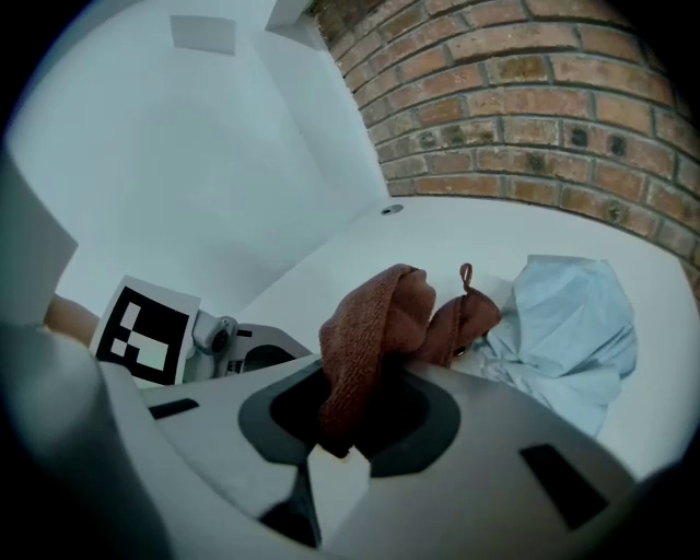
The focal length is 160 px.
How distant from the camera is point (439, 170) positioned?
355mm

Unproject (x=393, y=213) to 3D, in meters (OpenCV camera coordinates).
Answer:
(0.113, -0.171, 0.433)

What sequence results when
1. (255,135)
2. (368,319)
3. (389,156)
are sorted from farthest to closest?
(389,156) → (255,135) → (368,319)

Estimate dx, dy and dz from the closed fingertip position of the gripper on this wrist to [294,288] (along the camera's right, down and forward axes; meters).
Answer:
(-0.119, -0.026, 0.244)

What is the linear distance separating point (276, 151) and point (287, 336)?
0.429 m

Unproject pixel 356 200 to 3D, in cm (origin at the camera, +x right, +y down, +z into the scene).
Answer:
(1.2, -23.7, 49.4)

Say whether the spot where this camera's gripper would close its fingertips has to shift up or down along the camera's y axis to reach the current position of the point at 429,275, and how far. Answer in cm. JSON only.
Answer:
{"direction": "up", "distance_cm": 5.4}

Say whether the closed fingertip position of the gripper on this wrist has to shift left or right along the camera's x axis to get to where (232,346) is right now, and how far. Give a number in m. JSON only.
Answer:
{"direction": "left", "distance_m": 0.097}

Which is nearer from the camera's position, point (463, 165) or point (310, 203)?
point (463, 165)

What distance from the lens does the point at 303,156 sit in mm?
371

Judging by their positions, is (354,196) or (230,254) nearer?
(230,254)

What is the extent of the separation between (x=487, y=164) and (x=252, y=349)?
0.508 m

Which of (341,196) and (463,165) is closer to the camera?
(463,165)

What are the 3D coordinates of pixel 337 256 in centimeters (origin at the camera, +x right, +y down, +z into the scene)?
(-3.4, -4.5, 37.7)

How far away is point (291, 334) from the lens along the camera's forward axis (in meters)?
0.250

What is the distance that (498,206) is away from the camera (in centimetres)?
27.6

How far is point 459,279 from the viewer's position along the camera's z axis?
0.656 feet

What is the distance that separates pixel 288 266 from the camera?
0.444 metres

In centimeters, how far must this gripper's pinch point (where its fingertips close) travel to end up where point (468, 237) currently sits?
27.9

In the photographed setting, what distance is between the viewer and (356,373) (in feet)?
0.231

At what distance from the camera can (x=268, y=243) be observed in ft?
1.321

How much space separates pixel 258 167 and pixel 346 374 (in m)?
0.462

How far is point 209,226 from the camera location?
12.87 inches

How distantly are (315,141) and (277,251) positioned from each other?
31.7 cm

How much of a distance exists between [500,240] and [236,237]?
21.89 inches

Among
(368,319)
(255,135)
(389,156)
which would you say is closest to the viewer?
(368,319)

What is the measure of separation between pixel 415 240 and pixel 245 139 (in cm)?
46.0
